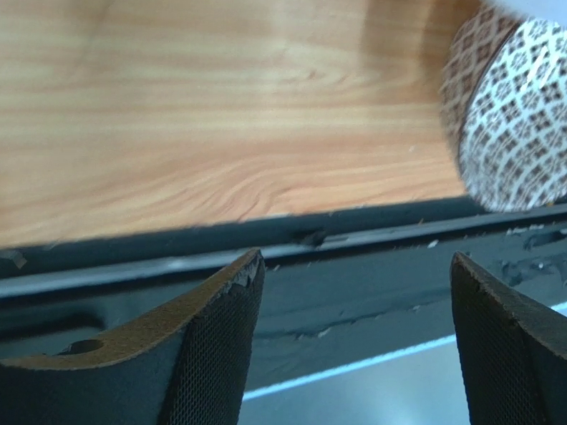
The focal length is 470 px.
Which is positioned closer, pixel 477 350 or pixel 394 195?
pixel 477 350

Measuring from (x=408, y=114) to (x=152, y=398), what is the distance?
20.0 cm

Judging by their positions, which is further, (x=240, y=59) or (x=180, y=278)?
(x=180, y=278)

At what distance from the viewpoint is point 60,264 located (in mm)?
243

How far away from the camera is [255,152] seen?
224mm

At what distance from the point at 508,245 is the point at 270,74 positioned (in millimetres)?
243

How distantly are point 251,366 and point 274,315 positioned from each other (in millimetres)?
47

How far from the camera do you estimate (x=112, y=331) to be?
0.091 m

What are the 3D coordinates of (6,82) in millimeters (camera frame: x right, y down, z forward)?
(-95, -45, 176)

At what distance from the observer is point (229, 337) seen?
11.3 centimetres

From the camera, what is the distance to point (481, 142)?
186mm

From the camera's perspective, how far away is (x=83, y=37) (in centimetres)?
17.3

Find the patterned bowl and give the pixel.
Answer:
(550, 112)

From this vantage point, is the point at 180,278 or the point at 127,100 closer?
the point at 127,100

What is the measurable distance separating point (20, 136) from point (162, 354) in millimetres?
147

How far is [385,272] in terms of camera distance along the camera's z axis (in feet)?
1.025

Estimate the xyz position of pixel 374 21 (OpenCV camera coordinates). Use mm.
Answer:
(40, -84, 198)

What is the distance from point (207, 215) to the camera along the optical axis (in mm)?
238
